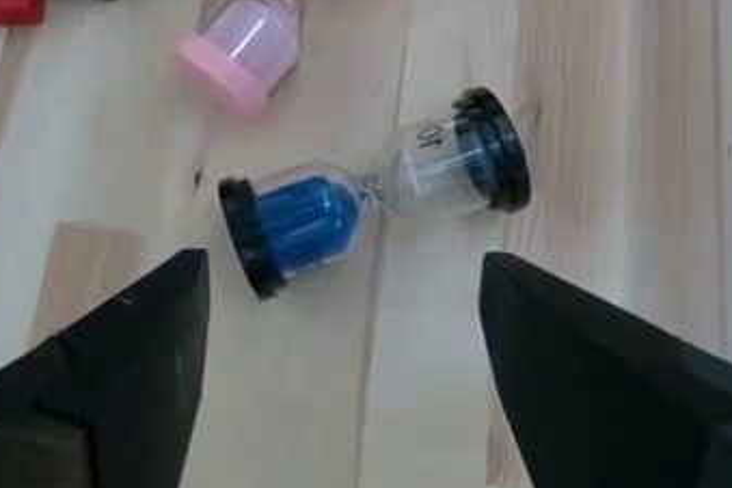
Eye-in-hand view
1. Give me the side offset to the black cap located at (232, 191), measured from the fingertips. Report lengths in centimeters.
2.7 to the left
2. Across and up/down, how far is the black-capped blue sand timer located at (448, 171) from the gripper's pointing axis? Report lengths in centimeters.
4.6 to the right and 3.1 down
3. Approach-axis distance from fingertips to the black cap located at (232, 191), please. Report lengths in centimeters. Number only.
12.8
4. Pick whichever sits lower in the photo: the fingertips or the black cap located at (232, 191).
the fingertips
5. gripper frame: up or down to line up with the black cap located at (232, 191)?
down
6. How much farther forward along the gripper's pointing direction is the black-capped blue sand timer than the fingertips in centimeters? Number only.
12.4
